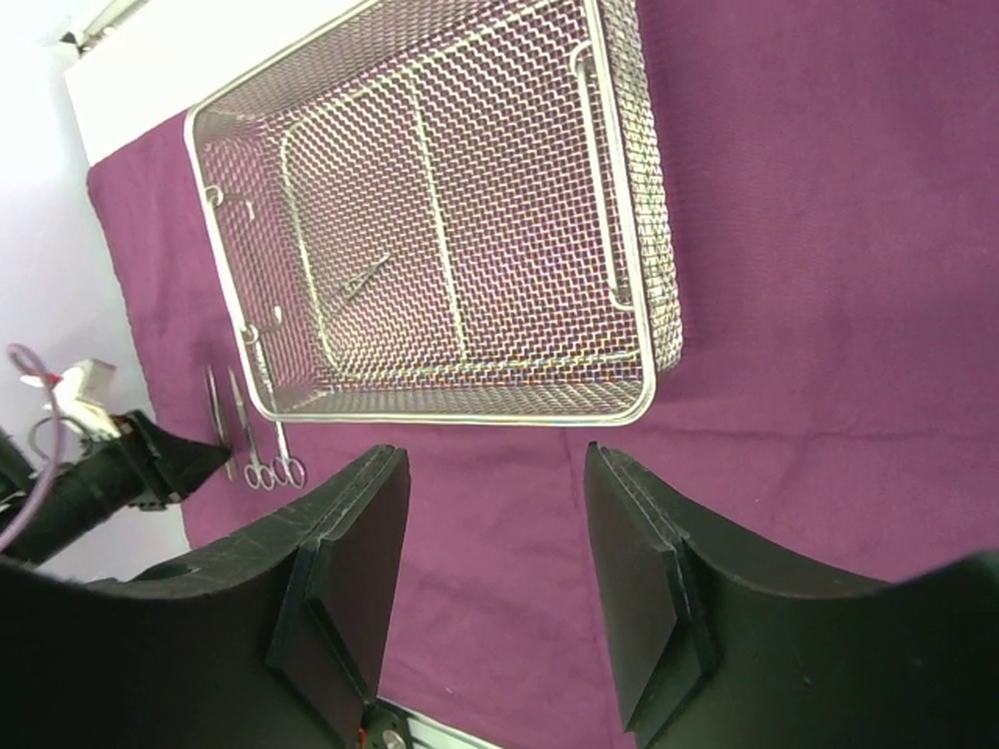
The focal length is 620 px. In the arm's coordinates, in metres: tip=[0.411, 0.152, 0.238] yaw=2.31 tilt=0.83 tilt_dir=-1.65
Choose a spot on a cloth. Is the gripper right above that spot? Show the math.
Cloth: pixel (828, 409)
Going straight down, the gripper lands at: (748, 307)
Offset right in the picture ≈ 0.045 m
Offset up in the picture ≈ -0.048 m
Picture right, in the arm's axes = (cos(yaw), sin(yaw)) = (cos(2.31), sin(2.31)) = (-0.674, 0.739)
Picture up, in the arm's axes = (-sin(yaw), cos(yaw)) = (-0.739, -0.674)
Move = offset right × picture right + offset up × picture up = 0.045 × (-0.674, 0.739) + (-0.048) × (-0.739, -0.674) = (0.005, 0.066) m
Goal = tip + move = (0.411, 0.152) + (0.005, 0.066) = (0.416, 0.218) m
Length of the move = √(0.005² + 0.066²) = 0.066 m
Lined up (within 0.02 m)? 0.066 ≥ 0.02, so no
